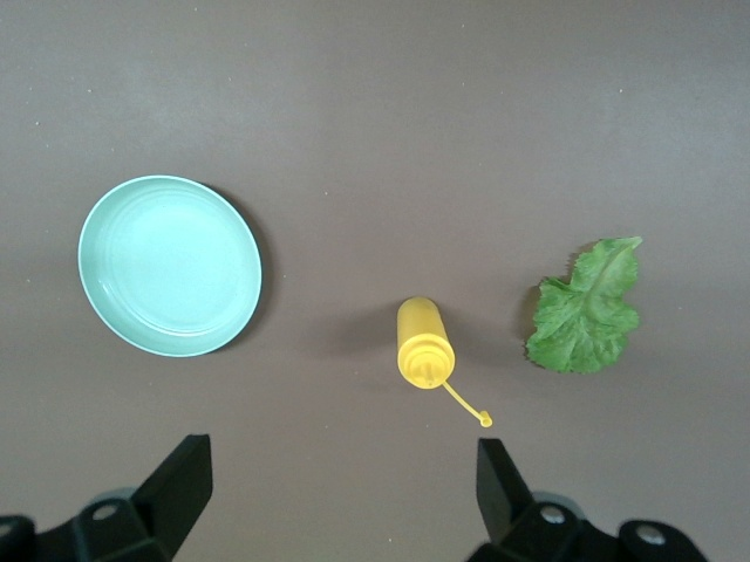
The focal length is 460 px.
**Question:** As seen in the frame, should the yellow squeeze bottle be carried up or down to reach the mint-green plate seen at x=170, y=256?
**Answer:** Up.

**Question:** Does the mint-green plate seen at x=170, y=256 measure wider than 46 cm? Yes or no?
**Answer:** No.

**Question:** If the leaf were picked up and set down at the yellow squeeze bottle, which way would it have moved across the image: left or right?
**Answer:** Left.

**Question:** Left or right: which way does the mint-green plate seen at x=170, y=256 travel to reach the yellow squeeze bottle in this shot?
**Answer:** Right.

